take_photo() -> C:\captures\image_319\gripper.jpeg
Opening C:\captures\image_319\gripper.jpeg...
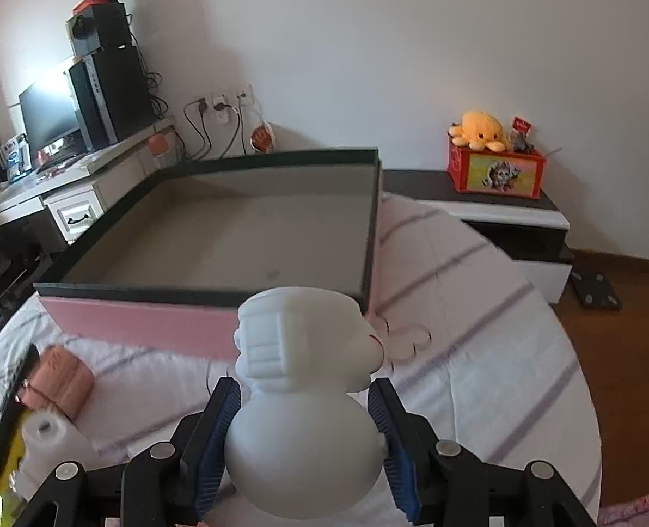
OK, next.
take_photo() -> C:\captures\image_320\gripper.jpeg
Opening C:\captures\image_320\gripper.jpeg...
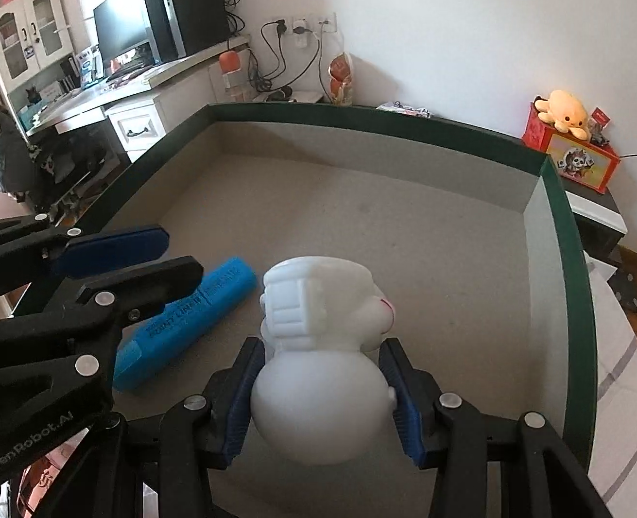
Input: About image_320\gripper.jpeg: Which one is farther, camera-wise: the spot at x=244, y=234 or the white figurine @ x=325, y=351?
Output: the spot at x=244, y=234
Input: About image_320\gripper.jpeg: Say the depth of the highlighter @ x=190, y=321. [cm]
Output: 13.8 cm
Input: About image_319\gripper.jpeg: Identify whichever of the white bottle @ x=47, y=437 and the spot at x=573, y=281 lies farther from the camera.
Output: the spot at x=573, y=281
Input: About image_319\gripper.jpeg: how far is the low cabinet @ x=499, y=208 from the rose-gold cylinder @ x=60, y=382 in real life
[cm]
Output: 111.3 cm
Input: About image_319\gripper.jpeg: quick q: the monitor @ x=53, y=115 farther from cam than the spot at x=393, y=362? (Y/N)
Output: Y
